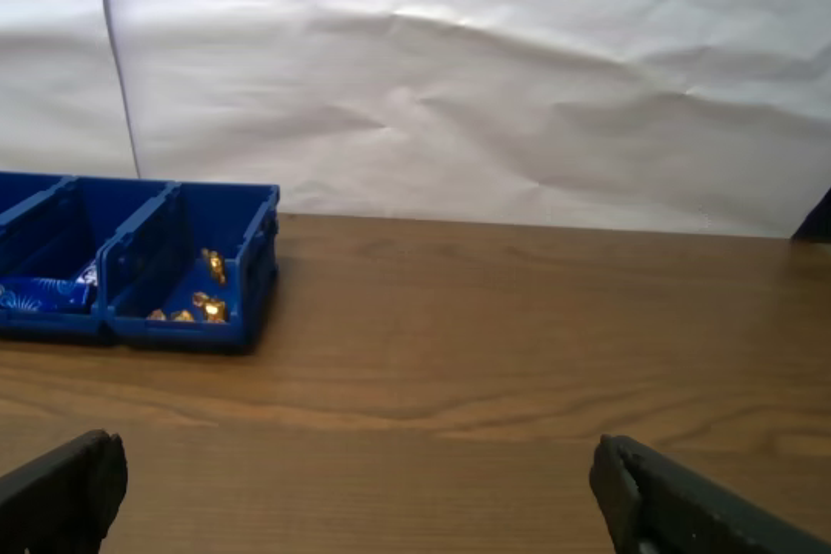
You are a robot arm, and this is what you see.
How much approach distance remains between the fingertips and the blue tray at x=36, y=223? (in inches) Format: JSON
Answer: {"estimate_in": 12}
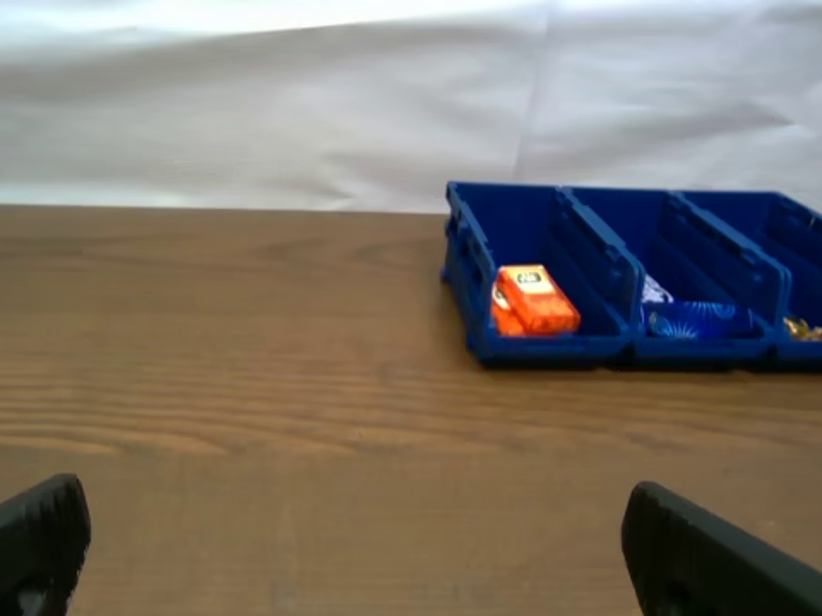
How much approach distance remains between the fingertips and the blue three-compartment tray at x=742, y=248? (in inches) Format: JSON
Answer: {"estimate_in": 12}
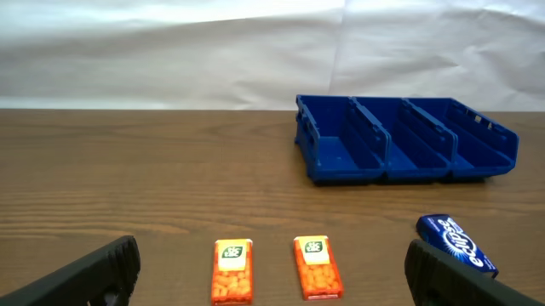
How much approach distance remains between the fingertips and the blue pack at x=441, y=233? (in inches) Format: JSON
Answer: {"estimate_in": 7}
